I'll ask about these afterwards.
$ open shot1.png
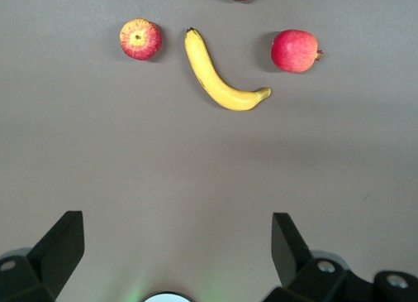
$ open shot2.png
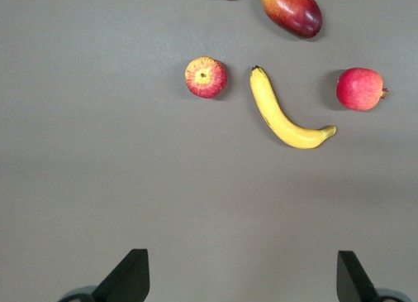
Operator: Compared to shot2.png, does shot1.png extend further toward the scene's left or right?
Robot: Right.
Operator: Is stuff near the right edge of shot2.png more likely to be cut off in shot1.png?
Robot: No.
